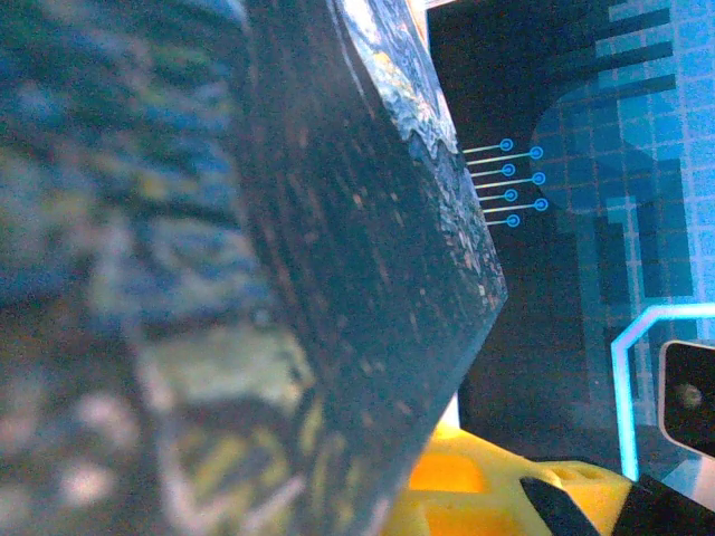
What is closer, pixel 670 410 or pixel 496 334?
pixel 670 410

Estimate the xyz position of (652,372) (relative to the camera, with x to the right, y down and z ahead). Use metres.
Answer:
(0.379, 0.135, 0.552)

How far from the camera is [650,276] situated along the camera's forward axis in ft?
1.82

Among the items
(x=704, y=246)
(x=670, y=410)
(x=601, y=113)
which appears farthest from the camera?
(x=601, y=113)

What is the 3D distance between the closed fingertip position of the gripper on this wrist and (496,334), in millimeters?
572

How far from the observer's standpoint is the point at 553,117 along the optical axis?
1.971 ft

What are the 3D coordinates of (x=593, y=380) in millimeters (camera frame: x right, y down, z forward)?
(316, 151, 577)

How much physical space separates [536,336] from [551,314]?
0.04 m

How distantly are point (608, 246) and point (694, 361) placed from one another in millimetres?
465

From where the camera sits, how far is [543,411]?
0.60m

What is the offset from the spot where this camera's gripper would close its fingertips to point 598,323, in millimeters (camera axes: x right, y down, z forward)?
(320, 40, 483)

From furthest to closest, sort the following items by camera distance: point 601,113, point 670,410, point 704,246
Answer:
point 601,113 > point 704,246 > point 670,410

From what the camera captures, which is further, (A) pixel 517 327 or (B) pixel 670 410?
(A) pixel 517 327

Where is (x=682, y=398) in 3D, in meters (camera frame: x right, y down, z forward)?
(0.124, 0.050, 0.165)

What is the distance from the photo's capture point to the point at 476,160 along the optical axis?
640mm

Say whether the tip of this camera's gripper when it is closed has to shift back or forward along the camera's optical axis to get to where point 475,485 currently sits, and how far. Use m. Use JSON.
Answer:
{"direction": "back", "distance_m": 0.031}

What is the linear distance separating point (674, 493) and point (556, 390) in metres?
0.47

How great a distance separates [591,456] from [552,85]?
50.9cm

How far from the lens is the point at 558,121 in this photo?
0.60 m

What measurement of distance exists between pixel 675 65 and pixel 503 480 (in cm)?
68.3

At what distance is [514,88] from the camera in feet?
2.04

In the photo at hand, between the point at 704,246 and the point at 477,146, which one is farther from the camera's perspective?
the point at 477,146

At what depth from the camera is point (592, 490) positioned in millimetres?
159

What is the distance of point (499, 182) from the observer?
62.7 centimetres

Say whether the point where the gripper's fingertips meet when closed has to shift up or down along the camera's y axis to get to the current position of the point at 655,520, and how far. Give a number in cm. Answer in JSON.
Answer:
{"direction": "down", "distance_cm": 6.2}

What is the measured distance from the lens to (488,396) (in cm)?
62.8

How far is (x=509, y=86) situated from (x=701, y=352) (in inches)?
21.83
